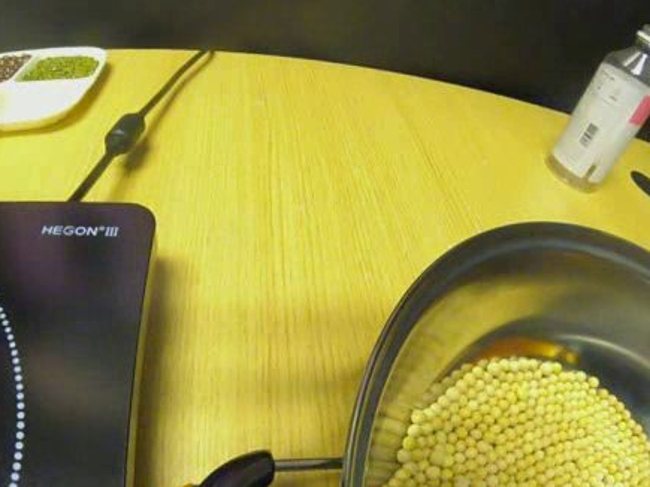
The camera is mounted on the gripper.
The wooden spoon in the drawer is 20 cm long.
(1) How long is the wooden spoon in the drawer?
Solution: The wooden spoon in the drawer is 20 cm long.
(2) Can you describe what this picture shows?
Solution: A wooden table holds a black cooktop, a pan with pale round beans in it, a clear bottle with a label, and a white divided dish with small beans or seeds.
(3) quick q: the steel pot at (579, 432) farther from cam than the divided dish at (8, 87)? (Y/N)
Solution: N
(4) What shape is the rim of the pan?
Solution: Round
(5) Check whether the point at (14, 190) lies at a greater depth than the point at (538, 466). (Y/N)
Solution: Y
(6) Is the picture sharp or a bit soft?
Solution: The picture is a bit soft, with fine details slightly blurred.
